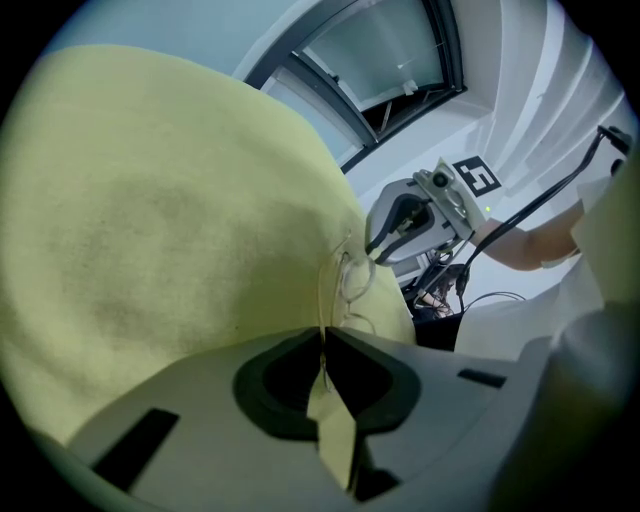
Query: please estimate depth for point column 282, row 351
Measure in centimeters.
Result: About 7.1 cm from the camera.
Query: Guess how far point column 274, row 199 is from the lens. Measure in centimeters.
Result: I'd say 14.0 cm.
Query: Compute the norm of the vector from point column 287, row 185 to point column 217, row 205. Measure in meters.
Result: Straight line: 0.095 m.
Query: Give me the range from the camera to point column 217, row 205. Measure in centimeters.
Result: Point column 217, row 205 sits about 9.3 cm away.
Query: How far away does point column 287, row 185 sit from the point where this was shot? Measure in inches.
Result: 6.6 in, roughly.
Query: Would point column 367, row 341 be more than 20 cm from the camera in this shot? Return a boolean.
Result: false
